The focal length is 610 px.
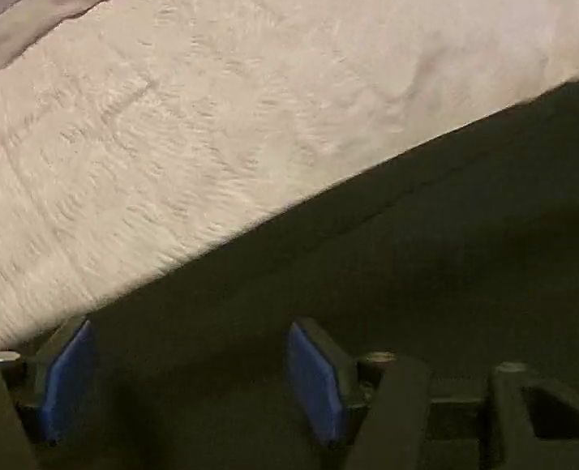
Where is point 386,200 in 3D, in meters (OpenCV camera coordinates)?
(0.034, -0.012, 0.213)

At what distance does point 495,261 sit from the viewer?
0.662ft

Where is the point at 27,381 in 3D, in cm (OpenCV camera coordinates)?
(-4.3, 2.5, 9.4)

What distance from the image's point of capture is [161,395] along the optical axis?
17.8 centimetres

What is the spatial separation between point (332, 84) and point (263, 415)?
0.478 feet

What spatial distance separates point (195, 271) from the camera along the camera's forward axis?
198mm

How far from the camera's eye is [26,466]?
0.217 ft

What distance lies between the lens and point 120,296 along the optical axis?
0.633ft

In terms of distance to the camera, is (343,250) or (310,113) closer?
(343,250)

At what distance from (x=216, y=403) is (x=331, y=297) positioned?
0.161ft

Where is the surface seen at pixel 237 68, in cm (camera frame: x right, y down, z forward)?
(-2.2, -7.3, 26.1)

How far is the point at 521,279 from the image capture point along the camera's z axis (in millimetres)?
199

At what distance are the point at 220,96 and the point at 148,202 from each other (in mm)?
57

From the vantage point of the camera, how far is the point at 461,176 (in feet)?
0.722

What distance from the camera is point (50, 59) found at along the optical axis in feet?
0.867

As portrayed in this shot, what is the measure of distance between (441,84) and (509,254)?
0.093 m

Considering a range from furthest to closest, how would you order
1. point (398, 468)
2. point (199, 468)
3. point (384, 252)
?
1. point (384, 252)
2. point (199, 468)
3. point (398, 468)

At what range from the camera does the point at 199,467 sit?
171mm

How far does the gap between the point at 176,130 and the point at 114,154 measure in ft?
0.090

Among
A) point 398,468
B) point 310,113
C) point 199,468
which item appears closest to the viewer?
point 398,468

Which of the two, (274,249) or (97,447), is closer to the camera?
(97,447)

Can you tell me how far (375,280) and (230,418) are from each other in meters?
0.064

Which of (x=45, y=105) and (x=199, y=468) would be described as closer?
(x=199, y=468)
